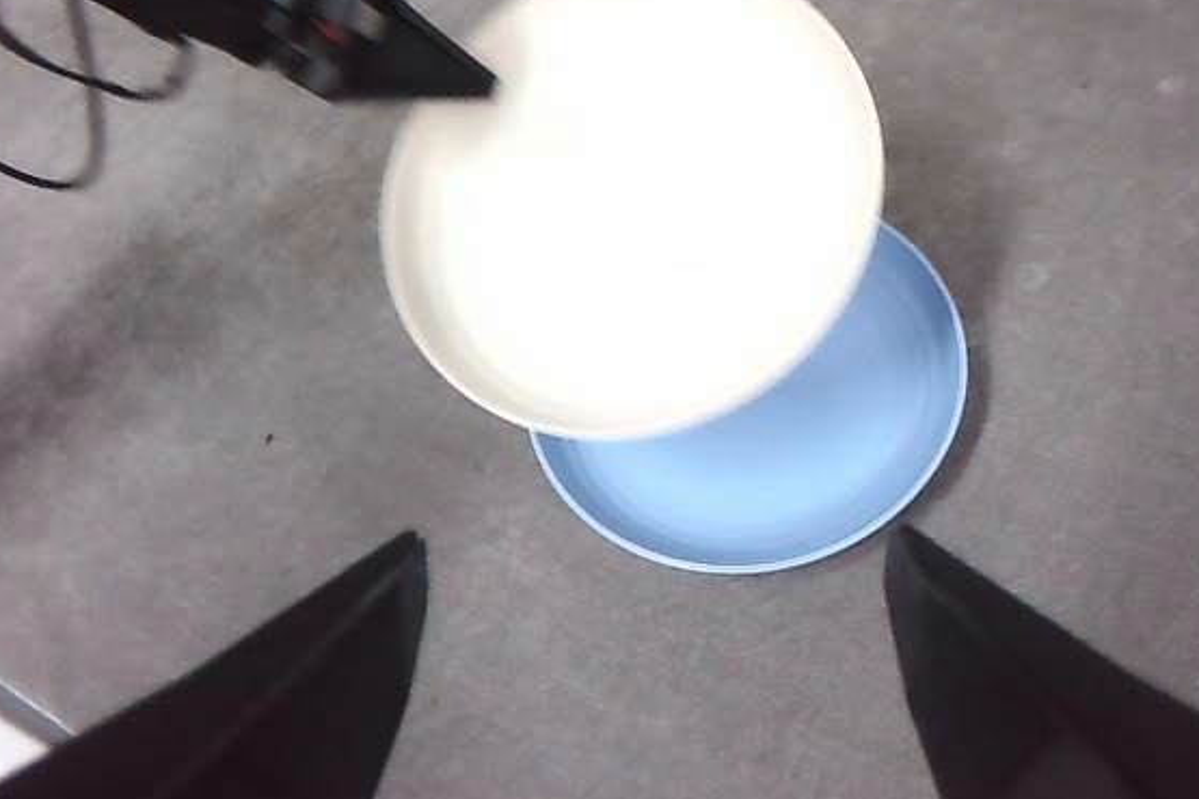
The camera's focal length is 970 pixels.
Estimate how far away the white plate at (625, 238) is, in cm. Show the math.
True span ≈ 16.3 cm
Edges: (499, 89), (815, 340)
Span in pixels = √((815 - 499)² + (340 - 89)²) = 404 px
Depth = focal length × true span / span in pixels = 970 × 16.3 / 404 = 39.1 cm
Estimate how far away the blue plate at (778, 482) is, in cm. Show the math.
True span ≈ 17.9 cm
Edges: (609, 537), (962, 328)
Span in pixels = √((962 - 609)² + (537 - 328)²) = 410 px
Depth = focal length × true span / span in pixels = 970 × 17.9 / 410 = 42.3 cm
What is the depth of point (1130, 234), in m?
0.467
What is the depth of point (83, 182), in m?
0.628
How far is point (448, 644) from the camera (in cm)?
42.3
